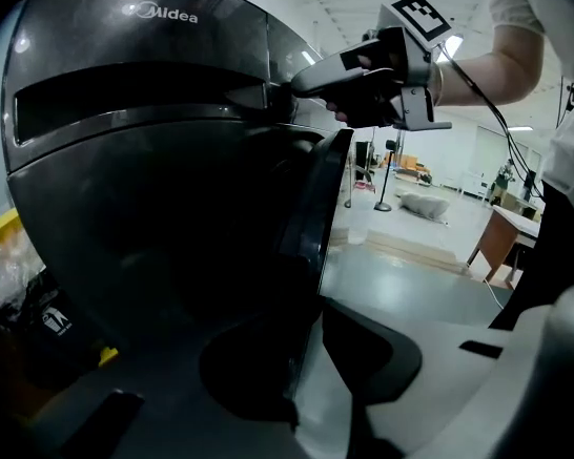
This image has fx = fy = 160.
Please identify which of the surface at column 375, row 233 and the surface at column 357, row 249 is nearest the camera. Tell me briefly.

The surface at column 357, row 249.

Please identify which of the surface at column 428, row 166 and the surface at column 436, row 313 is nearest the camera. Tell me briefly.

The surface at column 436, row 313.

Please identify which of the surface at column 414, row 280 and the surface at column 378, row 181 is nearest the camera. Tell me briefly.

The surface at column 414, row 280.

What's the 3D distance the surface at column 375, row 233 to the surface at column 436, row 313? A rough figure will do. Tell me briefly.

Straight line: 1.0 m.

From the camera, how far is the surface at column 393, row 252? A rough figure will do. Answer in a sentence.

Its depth is about 1.3 m.

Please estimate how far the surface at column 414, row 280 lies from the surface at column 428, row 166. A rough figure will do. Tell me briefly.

Roughly 6.2 m.

